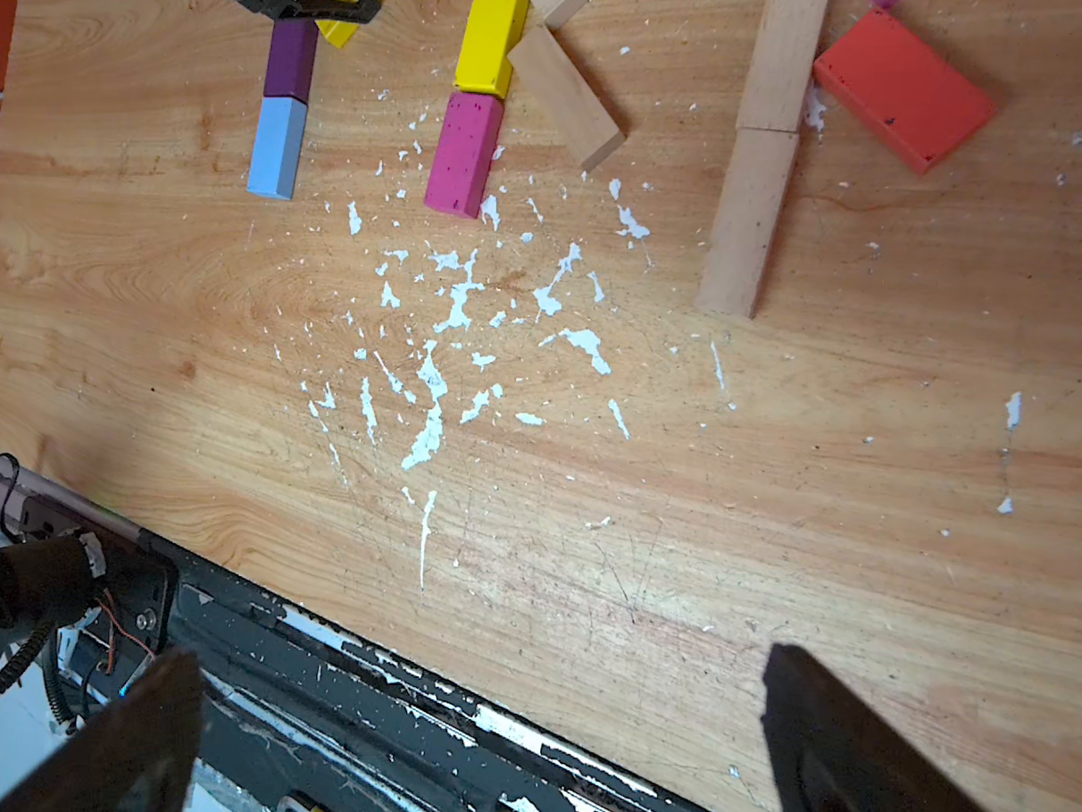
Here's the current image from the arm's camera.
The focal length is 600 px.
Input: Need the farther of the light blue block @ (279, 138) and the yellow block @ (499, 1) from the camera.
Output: the light blue block
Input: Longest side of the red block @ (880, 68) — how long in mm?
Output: 61 mm
